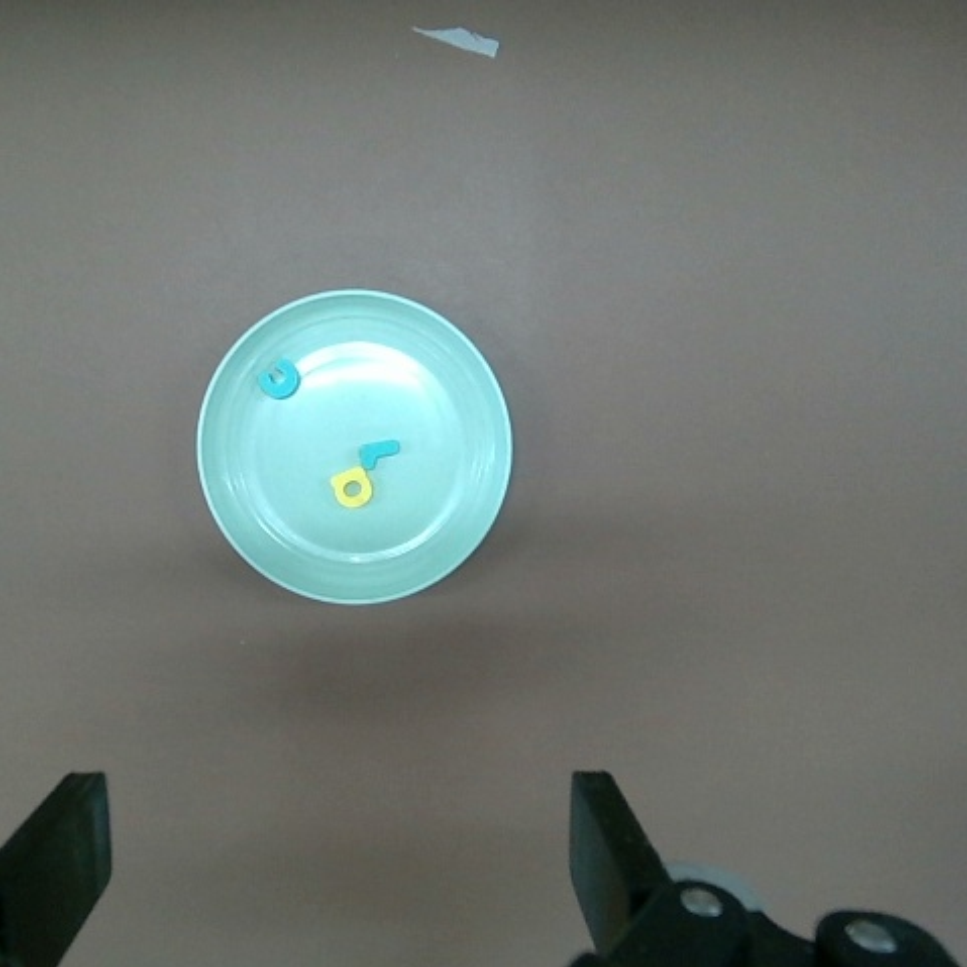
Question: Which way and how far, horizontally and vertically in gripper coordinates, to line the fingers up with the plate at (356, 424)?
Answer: Shift 0.013 m to the left and 0.076 m up.

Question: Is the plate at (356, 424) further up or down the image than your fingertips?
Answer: In the image, the plate at (356, 424) appears further up.

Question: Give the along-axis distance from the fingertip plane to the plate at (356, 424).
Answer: Looks like 0.353 m.

